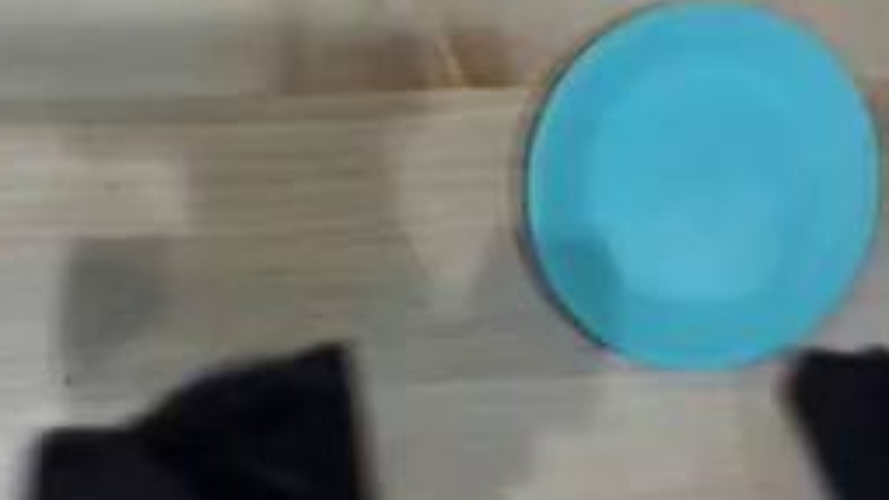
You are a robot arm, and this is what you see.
### will need to grip the blue plate @ (701,152), how wide is it
Measure in centimetres.
11.4

### Estimate the camera's range to the blue plate @ (701,152). Measure in centimetres.
40.1

